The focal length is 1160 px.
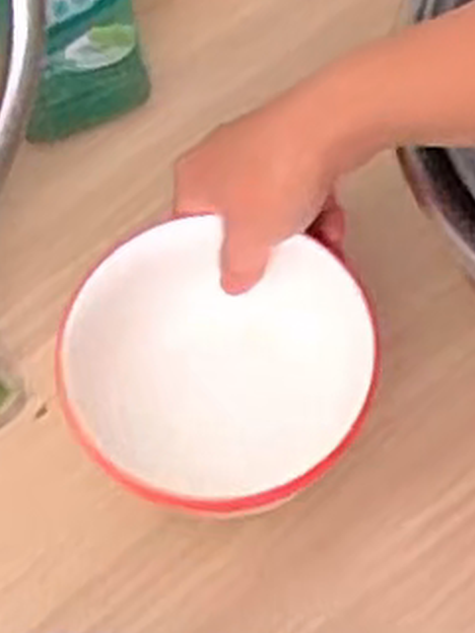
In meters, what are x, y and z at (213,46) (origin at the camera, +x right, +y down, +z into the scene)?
(-0.013, -0.145, 0.615)

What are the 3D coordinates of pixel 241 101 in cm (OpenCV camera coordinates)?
(0.2, -11.5, 61.4)

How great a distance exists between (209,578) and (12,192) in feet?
0.722

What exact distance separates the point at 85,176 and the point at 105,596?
21.3 cm

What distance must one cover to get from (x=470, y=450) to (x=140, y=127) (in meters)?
0.229

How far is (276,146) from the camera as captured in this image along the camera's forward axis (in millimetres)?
438

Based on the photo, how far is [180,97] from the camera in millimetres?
597

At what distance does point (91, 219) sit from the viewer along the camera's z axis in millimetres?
574

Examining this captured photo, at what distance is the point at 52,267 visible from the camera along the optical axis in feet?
1.840

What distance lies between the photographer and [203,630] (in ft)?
1.539

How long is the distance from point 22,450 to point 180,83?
8.37 inches

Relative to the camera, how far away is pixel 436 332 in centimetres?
53.8

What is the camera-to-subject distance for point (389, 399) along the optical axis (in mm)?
515

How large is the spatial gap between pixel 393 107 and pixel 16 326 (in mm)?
228

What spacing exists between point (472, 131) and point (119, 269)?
0.164 m

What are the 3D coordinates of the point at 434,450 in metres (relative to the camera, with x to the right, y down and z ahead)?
(0.084, 0.057, 0.502)

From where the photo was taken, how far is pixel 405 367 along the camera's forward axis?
0.525m

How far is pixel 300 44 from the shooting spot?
640mm
